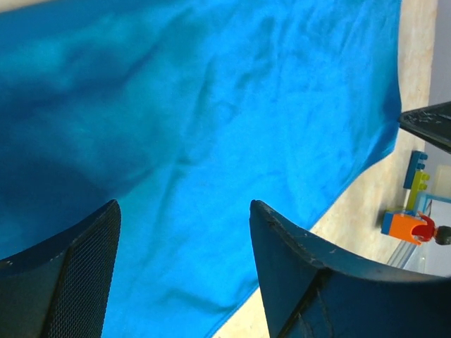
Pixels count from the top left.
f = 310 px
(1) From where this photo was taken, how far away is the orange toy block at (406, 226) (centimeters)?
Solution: 41 cm.
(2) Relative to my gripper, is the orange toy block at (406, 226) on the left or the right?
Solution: Right.
